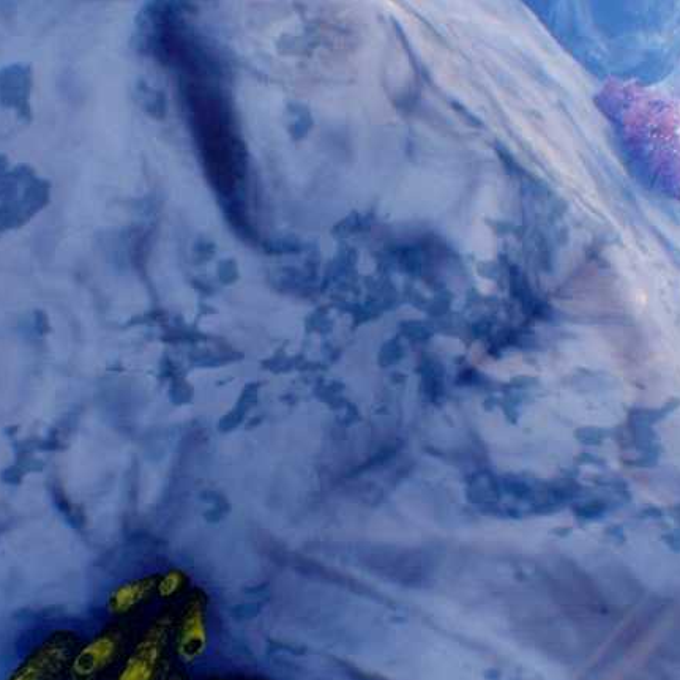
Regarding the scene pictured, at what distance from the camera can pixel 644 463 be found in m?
2.68

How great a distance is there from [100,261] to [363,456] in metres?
1.69

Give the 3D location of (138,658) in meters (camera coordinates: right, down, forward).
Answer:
(-0.88, 1.39, 2.18)

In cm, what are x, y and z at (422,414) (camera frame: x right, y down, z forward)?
(46, 42, 280)

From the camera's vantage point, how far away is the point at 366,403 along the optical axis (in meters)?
2.76

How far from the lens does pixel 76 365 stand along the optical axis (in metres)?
2.57

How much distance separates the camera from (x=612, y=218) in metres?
5.10

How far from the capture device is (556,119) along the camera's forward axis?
5.55 metres

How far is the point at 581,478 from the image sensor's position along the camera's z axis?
8.74 ft

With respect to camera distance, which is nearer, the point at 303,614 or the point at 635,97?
the point at 303,614

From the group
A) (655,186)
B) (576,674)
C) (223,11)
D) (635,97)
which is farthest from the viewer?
(635,97)

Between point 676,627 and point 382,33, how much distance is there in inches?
135

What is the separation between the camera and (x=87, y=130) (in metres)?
2.46

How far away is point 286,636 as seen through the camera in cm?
263

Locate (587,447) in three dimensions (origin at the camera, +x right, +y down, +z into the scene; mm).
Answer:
(1360, 591, 2741)

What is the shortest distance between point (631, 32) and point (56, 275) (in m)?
11.2

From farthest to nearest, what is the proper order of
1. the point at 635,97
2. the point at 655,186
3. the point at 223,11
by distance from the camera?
the point at 635,97 > the point at 655,186 > the point at 223,11

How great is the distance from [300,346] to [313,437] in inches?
19.6

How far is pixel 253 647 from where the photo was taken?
2.64 metres

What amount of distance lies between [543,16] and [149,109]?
30.0ft

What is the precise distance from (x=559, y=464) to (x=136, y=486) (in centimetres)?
228

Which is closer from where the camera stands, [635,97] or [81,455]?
[81,455]
